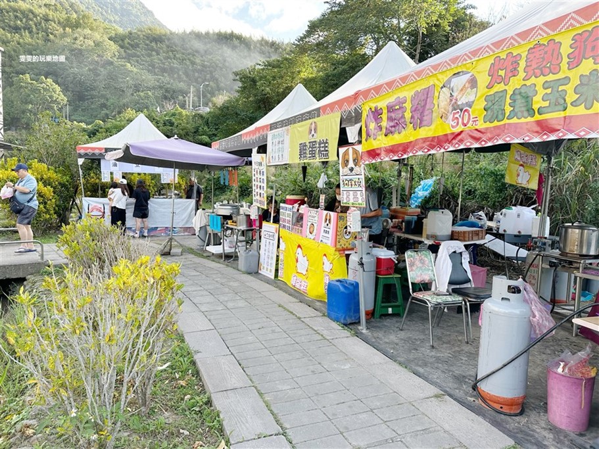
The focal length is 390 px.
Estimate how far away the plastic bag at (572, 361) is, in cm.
275.8
